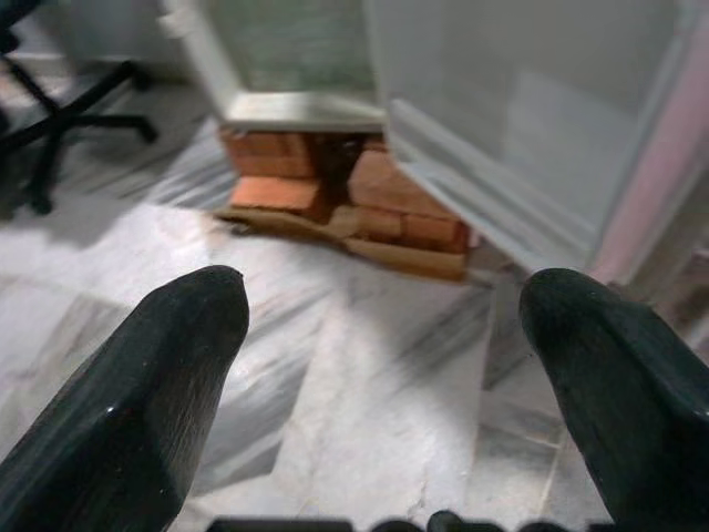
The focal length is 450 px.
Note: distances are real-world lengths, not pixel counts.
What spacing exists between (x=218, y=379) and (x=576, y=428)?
0.229ft

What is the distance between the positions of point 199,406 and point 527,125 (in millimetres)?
516

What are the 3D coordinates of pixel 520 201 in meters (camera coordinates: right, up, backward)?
(0.207, 0.082, -0.567)

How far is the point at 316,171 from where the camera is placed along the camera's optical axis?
3.368 feet

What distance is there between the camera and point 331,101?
88.7cm

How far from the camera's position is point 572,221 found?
510 millimetres

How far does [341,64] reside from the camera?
0.857 meters

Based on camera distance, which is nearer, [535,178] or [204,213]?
[535,178]

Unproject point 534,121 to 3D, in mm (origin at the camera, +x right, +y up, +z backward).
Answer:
(198, 161, -498)

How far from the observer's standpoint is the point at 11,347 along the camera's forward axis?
1036 millimetres

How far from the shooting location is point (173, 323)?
7.0 centimetres

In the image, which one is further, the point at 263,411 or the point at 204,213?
the point at 204,213

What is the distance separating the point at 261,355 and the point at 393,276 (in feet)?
1.017

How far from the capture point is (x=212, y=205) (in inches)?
45.52

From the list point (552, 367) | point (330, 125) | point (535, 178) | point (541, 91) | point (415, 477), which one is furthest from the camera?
point (330, 125)

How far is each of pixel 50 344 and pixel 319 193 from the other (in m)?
0.701

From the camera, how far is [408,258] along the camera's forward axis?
906mm

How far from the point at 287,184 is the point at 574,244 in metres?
0.695

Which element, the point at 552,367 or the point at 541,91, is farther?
the point at 541,91

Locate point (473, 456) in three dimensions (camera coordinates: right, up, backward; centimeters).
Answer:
(19.1, -30.9, -73.0)

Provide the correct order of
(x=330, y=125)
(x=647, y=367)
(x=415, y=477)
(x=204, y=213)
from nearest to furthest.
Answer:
(x=647, y=367) → (x=415, y=477) → (x=330, y=125) → (x=204, y=213)

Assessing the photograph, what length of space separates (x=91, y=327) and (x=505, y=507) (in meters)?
0.924

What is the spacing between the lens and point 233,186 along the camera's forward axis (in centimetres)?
118.0
